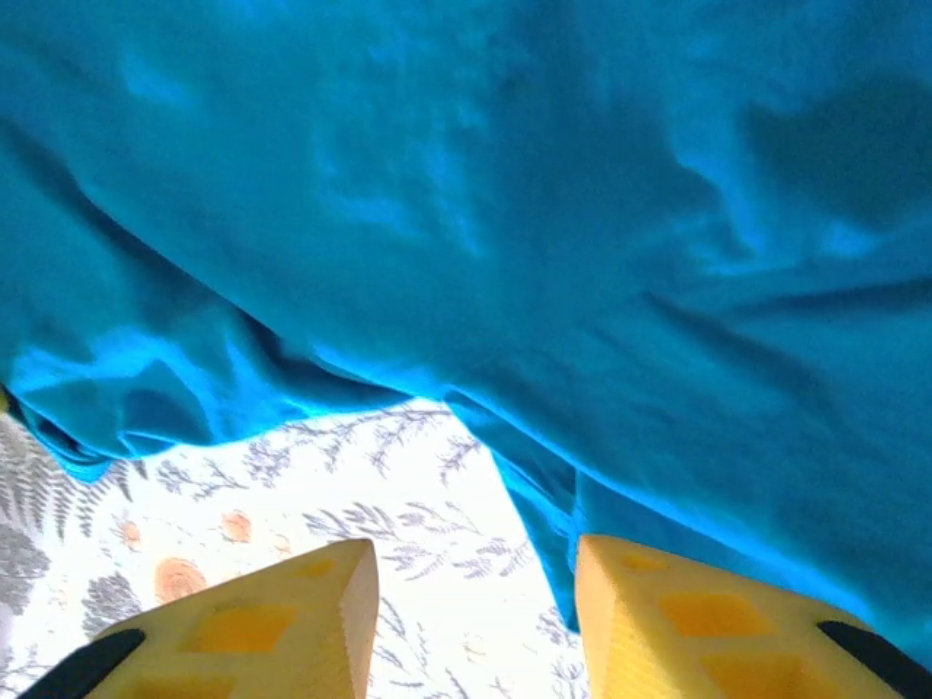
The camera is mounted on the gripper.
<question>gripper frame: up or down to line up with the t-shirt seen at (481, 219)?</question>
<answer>Up.</answer>
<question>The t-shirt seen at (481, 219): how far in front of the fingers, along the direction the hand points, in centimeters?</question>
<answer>About 13.2 centimeters.</answer>
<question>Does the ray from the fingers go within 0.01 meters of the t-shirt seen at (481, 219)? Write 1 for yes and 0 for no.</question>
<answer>0</answer>
